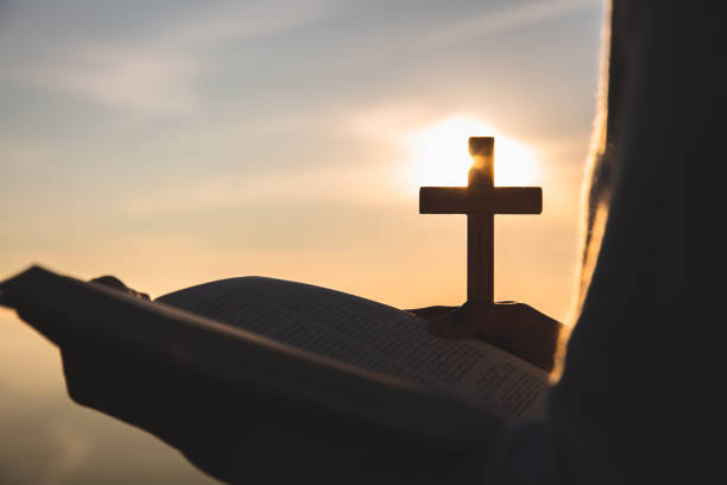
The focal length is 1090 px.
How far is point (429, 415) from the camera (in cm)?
23.9
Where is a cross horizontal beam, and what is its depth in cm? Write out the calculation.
Location: (480, 200)
Endpoints: (419, 200), (542, 200)
Size in pixels = 542 - 419 = 123 px
Actual size ≈ 6.6 cm
Distance from the camera = focal length * actual size / size in pixels = 1090 * 6.6 / 123 = 58.5 cm
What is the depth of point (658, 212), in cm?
23.2
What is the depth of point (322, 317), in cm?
39.1
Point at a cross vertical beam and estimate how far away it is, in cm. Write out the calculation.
Location: (480, 214)
Endpoints: (479, 303), (481, 137)
Size in pixels = sqrt((481 - 479)^2 + (303 - 137)^2) = 166 px
Actual size ≈ 9.0 cm
Distance from the camera = focal length * actual size / size in pixels = 1090 * 9.0 / 166 = 59.1 cm
